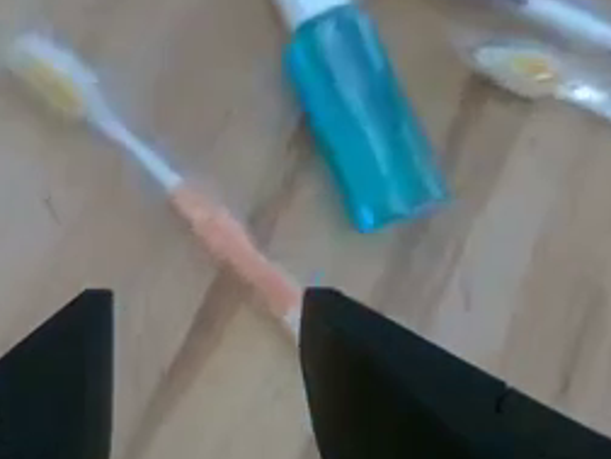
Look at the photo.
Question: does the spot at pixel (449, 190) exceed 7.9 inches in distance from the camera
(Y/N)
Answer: Y.

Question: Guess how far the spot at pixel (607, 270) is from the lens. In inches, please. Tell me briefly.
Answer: 12.2 inches or so.

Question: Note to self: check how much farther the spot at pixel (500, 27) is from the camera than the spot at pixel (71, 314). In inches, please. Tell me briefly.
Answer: Roughly 8.7 inches.

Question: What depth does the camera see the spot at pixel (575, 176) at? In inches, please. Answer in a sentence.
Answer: I'd estimate 12.3 inches.

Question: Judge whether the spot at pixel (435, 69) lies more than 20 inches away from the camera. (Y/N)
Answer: N.

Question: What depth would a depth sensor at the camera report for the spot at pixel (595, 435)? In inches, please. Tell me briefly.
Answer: Around 2.9 inches.

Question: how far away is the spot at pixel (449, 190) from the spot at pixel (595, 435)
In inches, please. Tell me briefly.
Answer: 8.6 inches

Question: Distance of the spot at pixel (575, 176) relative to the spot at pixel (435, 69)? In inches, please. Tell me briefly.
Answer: Around 2.6 inches, point to point.

